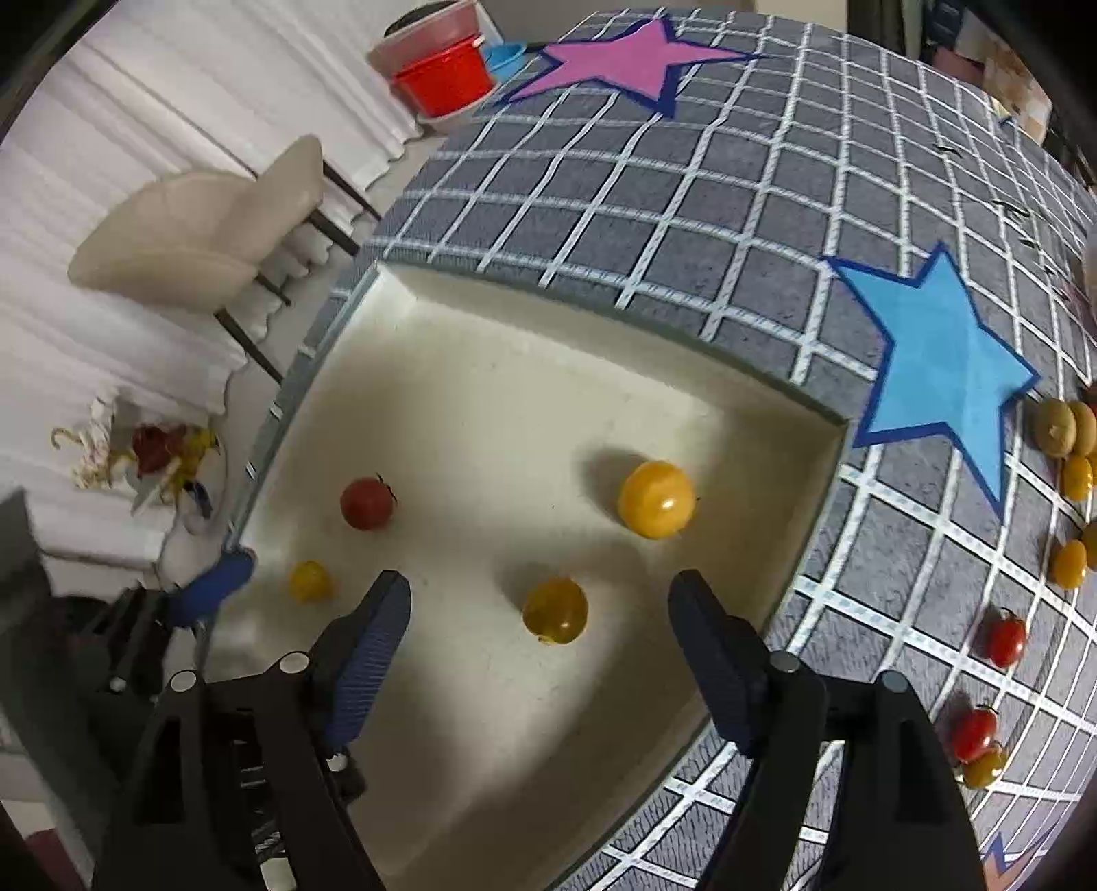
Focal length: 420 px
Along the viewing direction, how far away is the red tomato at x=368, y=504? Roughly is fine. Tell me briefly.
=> 6 in, roughly.
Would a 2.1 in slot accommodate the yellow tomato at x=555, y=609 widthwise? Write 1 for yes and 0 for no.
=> 1
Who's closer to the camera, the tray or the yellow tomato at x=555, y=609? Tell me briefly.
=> That's the yellow tomato.
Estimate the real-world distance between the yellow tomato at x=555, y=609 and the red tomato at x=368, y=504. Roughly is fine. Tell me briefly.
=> 3 in or so.
